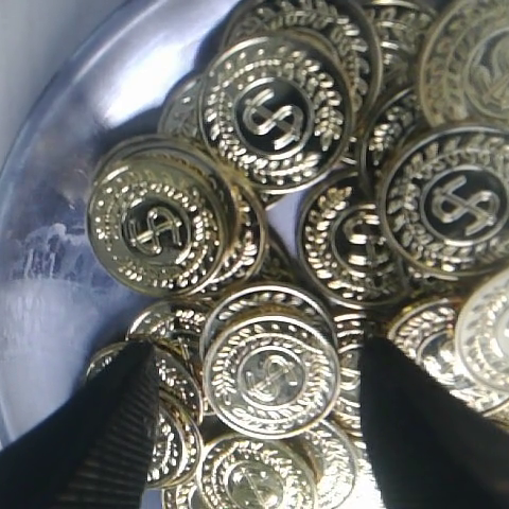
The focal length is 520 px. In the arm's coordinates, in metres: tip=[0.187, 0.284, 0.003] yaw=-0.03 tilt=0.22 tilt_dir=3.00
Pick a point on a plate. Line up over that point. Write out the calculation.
Plate: pixel (53, 266)
Where the gripper would land: (266, 359)
Offset right in the picture ≈ -0.057 m
Offset up in the picture ≈ 0.018 m
Picture right, in the arm's axes = (cos(yaw), sin(yaw)) = (cos(-0.03), sin(-0.03)) = (1.000, -0.030)
Picture up, in the arm's axes = (-sin(yaw), cos(yaw)) = (0.030, 1.000)
Move = offset right × picture right + offset up × picture up = -0.057 × (1.000, -0.030) + 0.018 × (0.030, 1.000) = (-0.056, 0.020) m
Goal = tip + move = (0.187, 0.284) + (-0.056, 0.020) = (0.131, 0.304) m
Distance to move = √((-0.056)² + 0.020²) = 0.059 m
Already lined up (within 0.02 m)? 0.059 ≥ 0.02, so no
